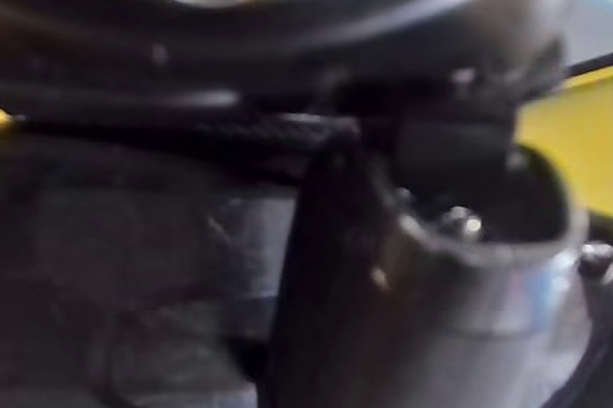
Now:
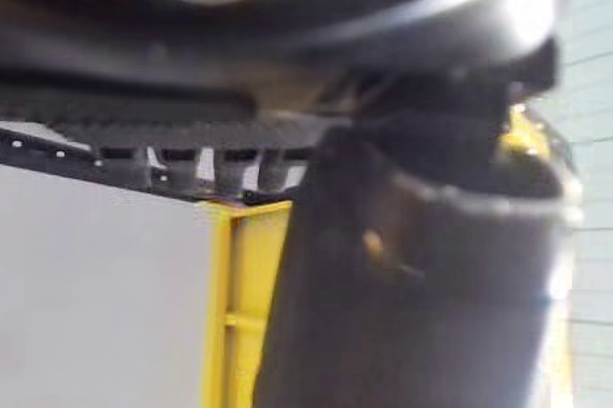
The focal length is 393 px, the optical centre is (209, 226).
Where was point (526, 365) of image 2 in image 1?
on the gripper
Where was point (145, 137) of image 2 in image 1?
moved
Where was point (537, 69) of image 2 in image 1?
on the gripper
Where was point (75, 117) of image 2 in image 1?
on the gripper
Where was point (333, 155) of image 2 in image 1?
on the gripper
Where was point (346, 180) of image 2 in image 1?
on the gripper
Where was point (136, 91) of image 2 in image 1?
on the gripper
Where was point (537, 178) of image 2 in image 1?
on the gripper
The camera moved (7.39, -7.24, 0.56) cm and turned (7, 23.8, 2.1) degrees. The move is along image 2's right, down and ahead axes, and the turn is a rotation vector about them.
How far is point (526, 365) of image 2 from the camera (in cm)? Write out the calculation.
Match in image 1: it moves with the camera, so can't triangulate
Depth by eye ≈ 4.0 cm
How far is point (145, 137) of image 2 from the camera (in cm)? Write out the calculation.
Match in image 1: it moved, so can't triangulate
Depth by eye ≈ 8.0 cm
